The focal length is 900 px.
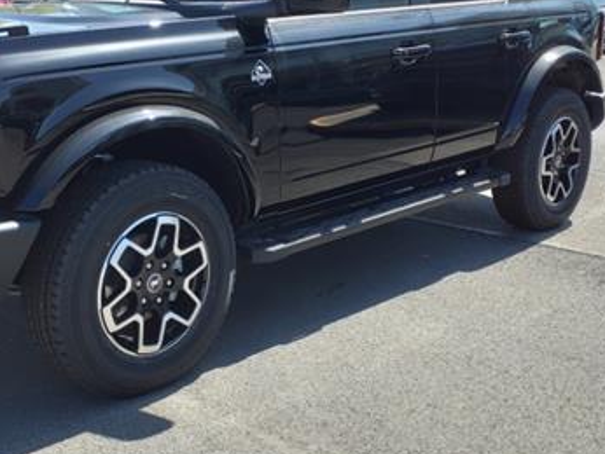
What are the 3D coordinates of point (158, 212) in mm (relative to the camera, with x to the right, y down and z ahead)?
(-541, -56, 3336)

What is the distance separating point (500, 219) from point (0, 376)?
366 centimetres

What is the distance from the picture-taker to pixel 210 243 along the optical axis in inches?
140

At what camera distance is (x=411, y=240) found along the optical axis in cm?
569

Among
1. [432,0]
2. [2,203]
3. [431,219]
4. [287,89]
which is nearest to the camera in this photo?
[2,203]

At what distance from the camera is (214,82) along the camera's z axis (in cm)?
350

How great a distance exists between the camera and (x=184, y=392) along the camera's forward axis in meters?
3.55

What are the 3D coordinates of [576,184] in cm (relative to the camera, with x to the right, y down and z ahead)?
(176, -28, 598)

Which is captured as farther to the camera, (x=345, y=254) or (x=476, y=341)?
(x=345, y=254)

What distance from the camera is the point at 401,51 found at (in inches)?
171

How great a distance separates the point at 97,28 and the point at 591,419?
7.57 ft

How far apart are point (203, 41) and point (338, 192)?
3.91 feet

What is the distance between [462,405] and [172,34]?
1.79 metres

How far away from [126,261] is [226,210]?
61cm

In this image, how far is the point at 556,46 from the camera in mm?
5570

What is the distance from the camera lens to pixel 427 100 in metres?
4.60

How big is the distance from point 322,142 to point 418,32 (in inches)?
34.3

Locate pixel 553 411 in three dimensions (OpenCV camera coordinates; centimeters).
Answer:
(92, 68, 345)

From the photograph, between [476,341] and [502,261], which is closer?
[476,341]

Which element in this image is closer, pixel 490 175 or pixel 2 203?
pixel 2 203

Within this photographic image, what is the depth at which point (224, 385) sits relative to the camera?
361 centimetres

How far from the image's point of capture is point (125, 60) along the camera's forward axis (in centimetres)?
322

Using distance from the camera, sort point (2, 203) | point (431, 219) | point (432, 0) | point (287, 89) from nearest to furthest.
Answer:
point (2, 203), point (287, 89), point (432, 0), point (431, 219)
